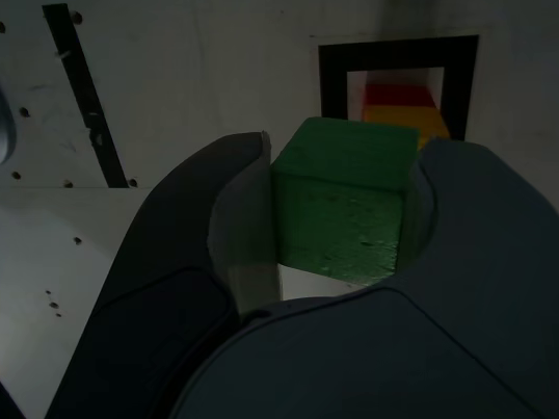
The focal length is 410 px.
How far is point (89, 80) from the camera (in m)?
0.31
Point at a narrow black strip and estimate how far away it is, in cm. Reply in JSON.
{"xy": [57, 14], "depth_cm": 28.4}
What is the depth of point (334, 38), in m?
0.26
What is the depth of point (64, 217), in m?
0.38
